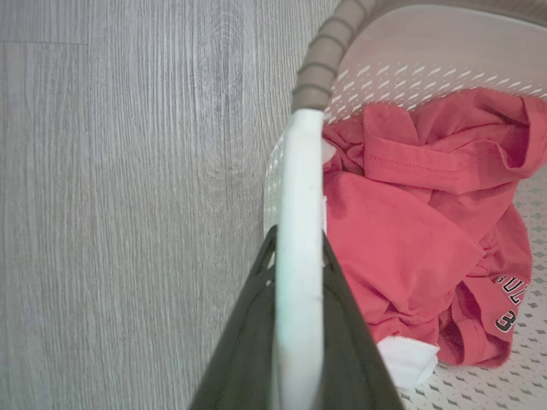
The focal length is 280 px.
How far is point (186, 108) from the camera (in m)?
0.23
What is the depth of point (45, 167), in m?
0.20
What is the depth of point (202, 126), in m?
0.24
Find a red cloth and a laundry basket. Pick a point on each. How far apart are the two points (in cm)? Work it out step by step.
Red cloth: at (428, 165), depth: about 19.1 cm
Laundry basket: at (403, 52), depth: about 15.0 cm
Difference across the image: about 6.6 cm
Depth difference = 19.1 - 15.0 = 4.1 cm
Straight-line distance = sqrt(difference across the image^2 + depth difference^2) = sqrt(6.6^2 + 4.1^2) = 7.8 cm
